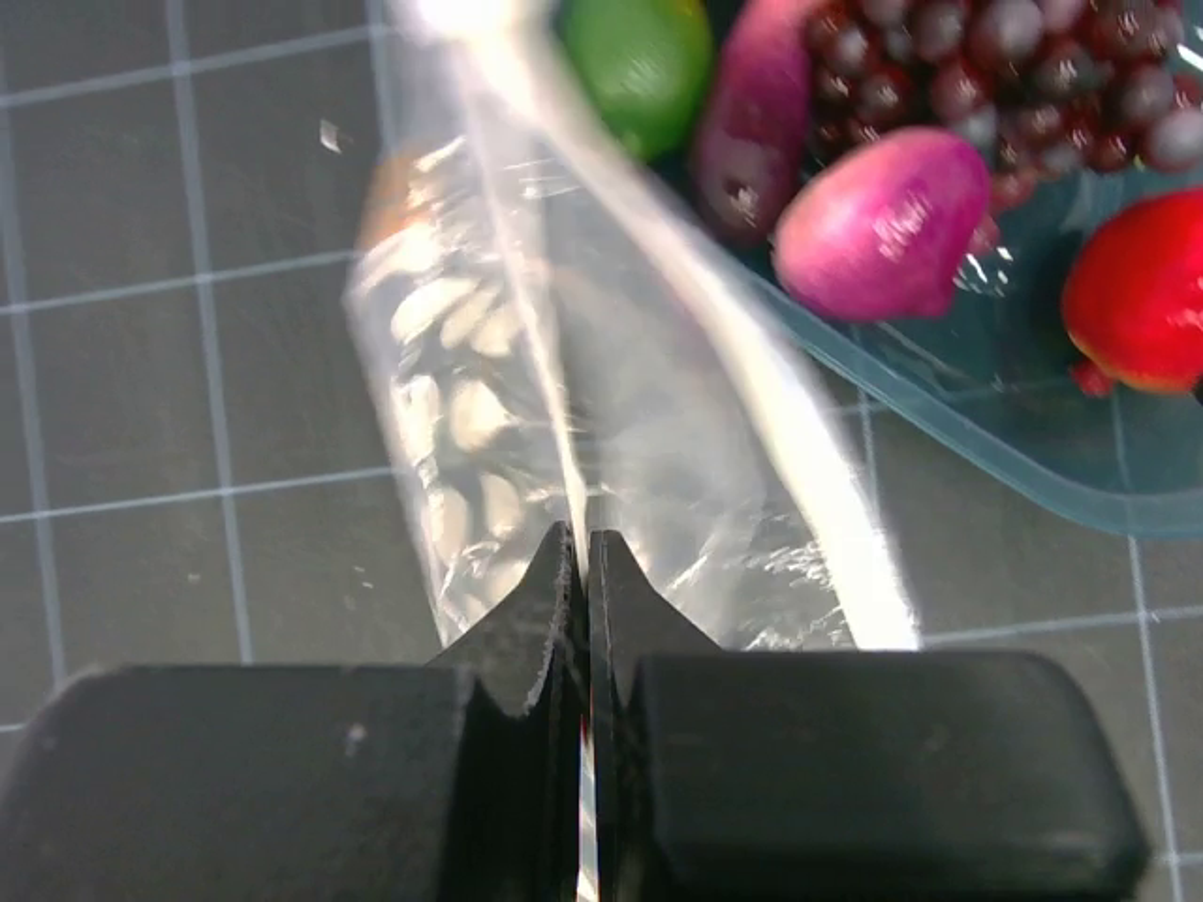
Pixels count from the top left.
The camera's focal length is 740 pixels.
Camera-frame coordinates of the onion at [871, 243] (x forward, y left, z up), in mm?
[248, -90, 71]
